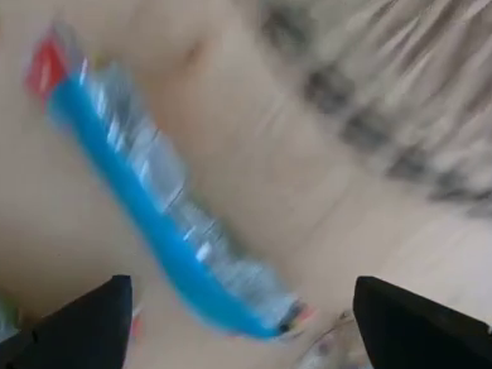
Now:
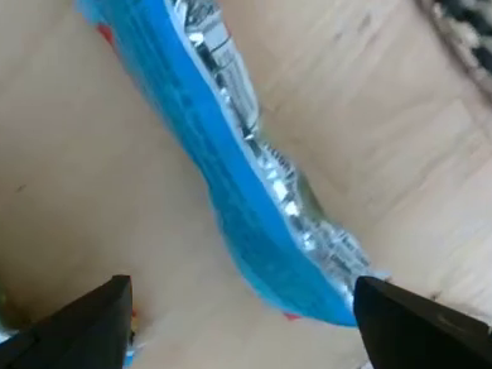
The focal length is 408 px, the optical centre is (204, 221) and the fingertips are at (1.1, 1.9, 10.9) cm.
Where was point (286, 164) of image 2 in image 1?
[210, 216]
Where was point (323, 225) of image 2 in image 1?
[241, 261]
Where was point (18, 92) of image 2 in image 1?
[4, 180]
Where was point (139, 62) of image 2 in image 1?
[91, 153]
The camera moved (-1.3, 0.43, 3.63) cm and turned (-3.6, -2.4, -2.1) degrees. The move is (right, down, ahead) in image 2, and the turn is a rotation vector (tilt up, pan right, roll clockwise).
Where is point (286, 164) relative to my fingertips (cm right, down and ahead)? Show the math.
Match in image 1: (210, 216)
Lens distortion: small
With the camera's turn undone = (210, 216) rotated by (3.6, 2.4, 2.1) degrees = (228, 191)
Shift in x = 228 - 286 = -58 px
Pixels from centre = 228 - 204 = 24 px
Depth = (focal length * move right - pixels from centre * move ahead) / shift = (408 * (-1.3) - 24 * 3.63) / (-58) = (-530.4 - 87.12) / (-58) = -617.52 / (-58) = 10.6 cm
Right of the camera = (x - centre x) * depth / focal length = (286 - 204) * 10.6 / 408 = 2.1 cm
Down from the camera = (y - centre y) * depth / focal length = (164 - 221) * 10.6 / 408 = -1.5 cm
Offset = (right, down, depth) - fingertips = (2.1, -1.5, 10.6) - (1.1, 1.9, 10.9) = (1.0, -3.4, -0.3) cm
Between the fingers? no
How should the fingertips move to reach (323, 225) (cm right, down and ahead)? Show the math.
Match in image 1: (241, 261)
Lens distortion: small
With the camera's turn undone = (241, 261) rotated by (3.6, 2.4, 2.1) degrees = (257, 237)
Shift in x = 257 - 323 = -66 px
Pixels from centre = 257 - 204 = 53 px
Depth = (focal length * move right - pixels from centre * move ahead) / shift = (408 * (-1.3) - 53 * 3.63) / (-66) = (-530.4 - 192.39) / (-66) = -722.79 / (-66) = 11.0 cm
Right of the camera = (x - centre x) * depth / focal length = (323 - 204) * 11.0 / 408 = 3.2 cm
Down from the camera = (y - centre y) * depth / focal length = (225 - 221) * 11.0 / 408 = 0.1 cm
Offset = (right, down, depth) - fingertips = (3.2, 0.1, 11.0) - (1.1, 1.9, 10.9) = (2.1, -1.8, 0.1) cm
Between the fingers? maybe
